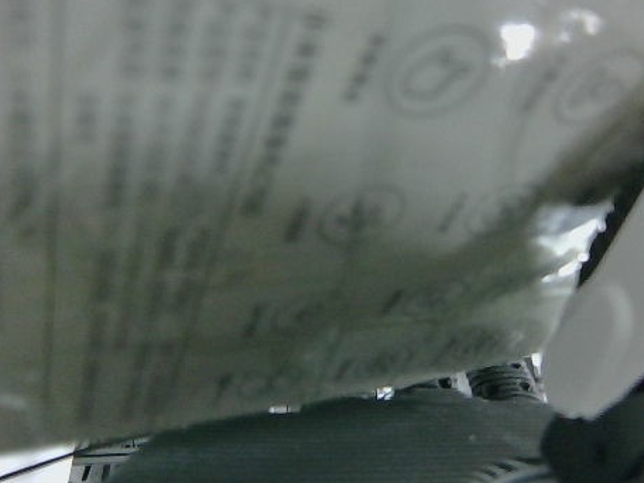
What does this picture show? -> A blurry close-up of a shiny, pale plastic package with printed text and circular symbols fills most of the view, with a dark grey ribbed surface below it.
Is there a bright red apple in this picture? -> No, there is no apple in the picture.
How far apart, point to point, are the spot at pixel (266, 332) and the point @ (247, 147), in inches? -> 1.6 in
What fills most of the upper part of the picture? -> A shiny, pale printed package
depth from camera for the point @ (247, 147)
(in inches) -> 3.6 in
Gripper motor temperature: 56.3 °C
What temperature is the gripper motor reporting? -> The gripper motor is reporting 56.3 °C.
